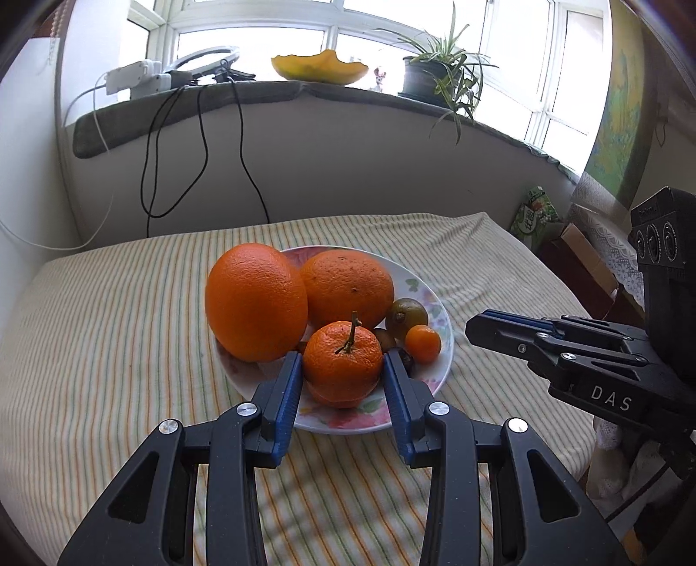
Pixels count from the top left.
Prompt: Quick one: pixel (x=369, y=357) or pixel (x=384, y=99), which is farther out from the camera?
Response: pixel (x=384, y=99)

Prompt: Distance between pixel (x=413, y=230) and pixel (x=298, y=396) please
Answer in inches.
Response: 12.8

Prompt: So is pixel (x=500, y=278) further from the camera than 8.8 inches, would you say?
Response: yes

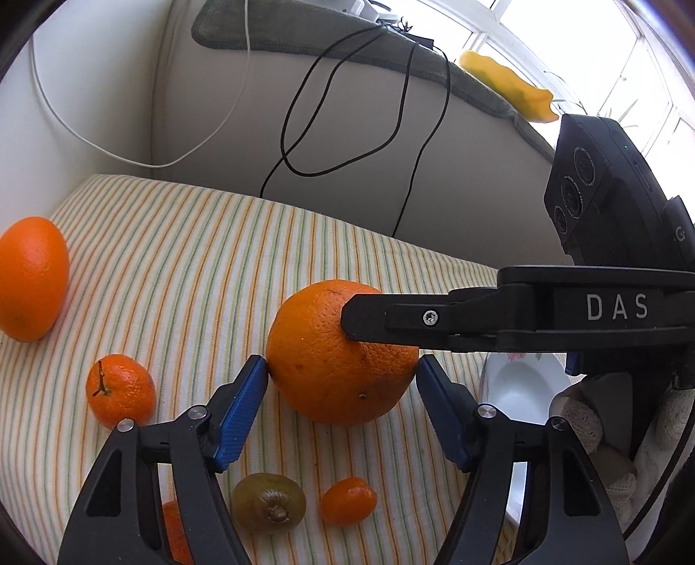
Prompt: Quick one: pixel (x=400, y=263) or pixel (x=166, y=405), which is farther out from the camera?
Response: pixel (x=400, y=263)

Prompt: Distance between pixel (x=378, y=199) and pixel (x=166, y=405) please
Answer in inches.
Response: 14.2

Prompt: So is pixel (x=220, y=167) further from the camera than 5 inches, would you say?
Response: yes

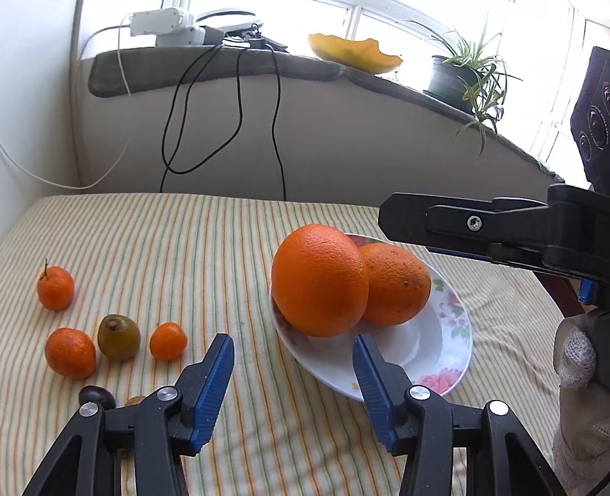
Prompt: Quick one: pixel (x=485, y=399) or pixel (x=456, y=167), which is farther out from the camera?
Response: pixel (x=456, y=167)

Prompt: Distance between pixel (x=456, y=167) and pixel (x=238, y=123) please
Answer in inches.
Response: 18.7

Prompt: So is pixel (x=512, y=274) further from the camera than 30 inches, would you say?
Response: no

